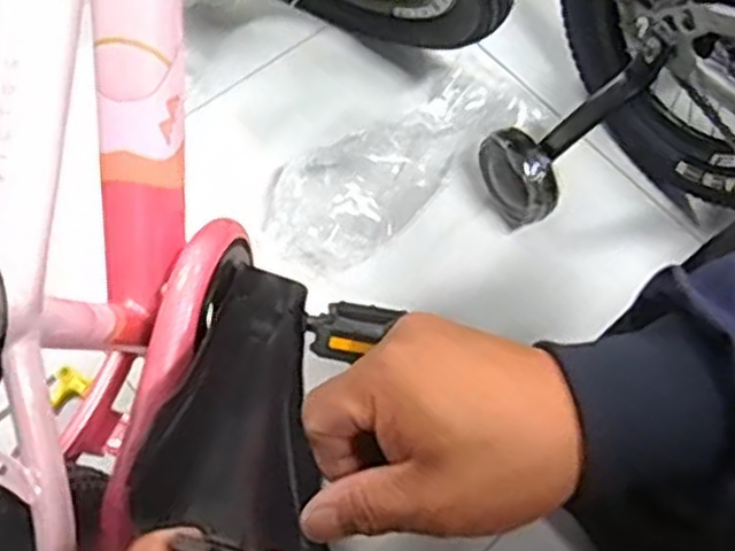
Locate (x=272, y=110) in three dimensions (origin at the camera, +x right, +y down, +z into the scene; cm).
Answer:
(-11.2, -19.5, 100.9)

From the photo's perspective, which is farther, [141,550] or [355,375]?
[355,375]

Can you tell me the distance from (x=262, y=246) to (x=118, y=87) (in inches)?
17.39

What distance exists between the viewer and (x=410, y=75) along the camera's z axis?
107.5 centimetres

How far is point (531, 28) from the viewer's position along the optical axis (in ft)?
3.505

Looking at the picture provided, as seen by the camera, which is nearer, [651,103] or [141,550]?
[141,550]

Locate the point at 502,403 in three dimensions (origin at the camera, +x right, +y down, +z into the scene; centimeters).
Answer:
(5.1, 4.9, 33.1)

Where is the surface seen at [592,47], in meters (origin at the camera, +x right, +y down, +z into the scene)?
(0.251, -0.256, 0.969)

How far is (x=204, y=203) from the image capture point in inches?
38.68

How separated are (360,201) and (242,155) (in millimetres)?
151

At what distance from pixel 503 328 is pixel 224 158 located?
0.373m

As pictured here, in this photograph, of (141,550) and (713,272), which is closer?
(141,550)

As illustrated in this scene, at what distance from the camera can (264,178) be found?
0.986 meters

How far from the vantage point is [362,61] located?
3.395 ft

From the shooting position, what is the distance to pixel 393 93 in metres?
1.010

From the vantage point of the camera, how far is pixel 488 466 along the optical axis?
32.4 cm

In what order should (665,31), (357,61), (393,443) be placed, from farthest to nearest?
(357,61) → (665,31) → (393,443)

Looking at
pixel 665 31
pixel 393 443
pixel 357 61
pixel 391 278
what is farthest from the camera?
pixel 357 61

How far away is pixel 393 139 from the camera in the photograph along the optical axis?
0.963 metres

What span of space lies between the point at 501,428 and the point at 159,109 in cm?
33.0

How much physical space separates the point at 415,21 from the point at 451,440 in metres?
0.727

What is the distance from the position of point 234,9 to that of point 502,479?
908 millimetres

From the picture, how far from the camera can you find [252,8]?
109.7 centimetres
